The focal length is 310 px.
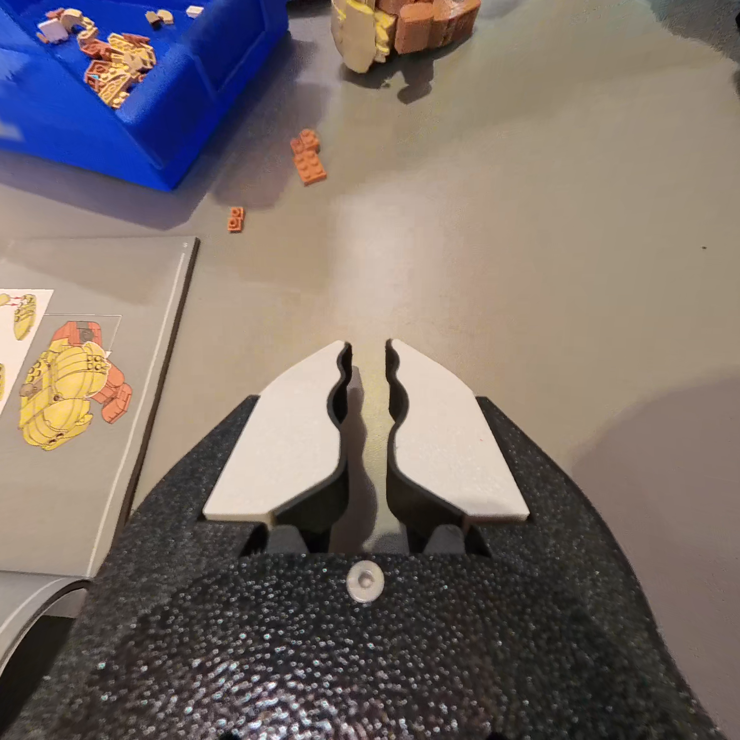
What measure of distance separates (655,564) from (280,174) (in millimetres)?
285

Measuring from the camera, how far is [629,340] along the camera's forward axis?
155mm

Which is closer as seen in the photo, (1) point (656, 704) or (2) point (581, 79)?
(1) point (656, 704)

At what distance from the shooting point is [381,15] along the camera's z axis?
0.676ft

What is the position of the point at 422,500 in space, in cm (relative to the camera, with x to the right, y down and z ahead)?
(1.1, 2.8, 6.6)

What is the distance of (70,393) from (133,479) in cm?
6.3

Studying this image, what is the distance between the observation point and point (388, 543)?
0.13 meters

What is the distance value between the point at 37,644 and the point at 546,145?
367 mm

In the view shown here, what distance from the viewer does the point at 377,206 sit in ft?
0.64

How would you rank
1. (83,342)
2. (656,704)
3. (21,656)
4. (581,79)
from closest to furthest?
1. (656,704)
2. (21,656)
3. (83,342)
4. (581,79)

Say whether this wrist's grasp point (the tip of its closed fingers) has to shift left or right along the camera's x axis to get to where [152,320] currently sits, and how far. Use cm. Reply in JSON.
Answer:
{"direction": "left", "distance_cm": 12.2}

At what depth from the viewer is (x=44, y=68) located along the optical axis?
13.7 cm

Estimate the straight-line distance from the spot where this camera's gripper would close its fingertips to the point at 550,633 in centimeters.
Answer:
11.3

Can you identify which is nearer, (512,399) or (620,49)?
(512,399)

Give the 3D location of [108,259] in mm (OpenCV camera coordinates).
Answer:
(-162, -68, 192)

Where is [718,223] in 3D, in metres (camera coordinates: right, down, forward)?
(0.193, -0.081, 0.171)

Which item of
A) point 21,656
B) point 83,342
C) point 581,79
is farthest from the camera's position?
point 581,79

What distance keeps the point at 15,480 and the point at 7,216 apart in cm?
18.7

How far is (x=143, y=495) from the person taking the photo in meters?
0.15

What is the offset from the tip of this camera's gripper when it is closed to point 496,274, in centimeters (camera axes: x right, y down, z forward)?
(7.1, -4.2, 3.0)

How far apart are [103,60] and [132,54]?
0.098 ft

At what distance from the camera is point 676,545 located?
0.13 metres

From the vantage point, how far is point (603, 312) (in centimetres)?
16.1

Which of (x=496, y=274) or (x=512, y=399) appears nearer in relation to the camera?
(x=512, y=399)

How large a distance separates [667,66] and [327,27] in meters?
0.26

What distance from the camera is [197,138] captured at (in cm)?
20.6

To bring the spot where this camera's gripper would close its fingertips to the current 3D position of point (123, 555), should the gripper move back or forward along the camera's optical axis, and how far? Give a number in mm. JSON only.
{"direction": "back", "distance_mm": 87}
